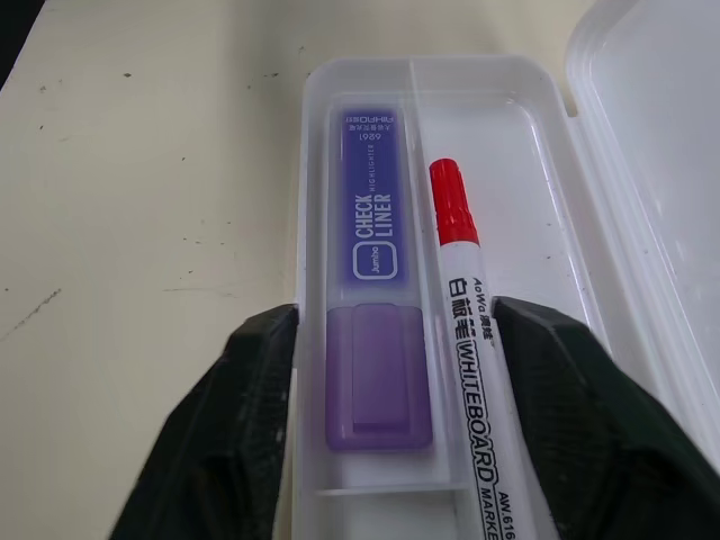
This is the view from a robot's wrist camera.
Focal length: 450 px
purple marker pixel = x=378, y=316
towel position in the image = not found
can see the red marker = yep
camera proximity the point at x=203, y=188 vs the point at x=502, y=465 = the point at x=502, y=465
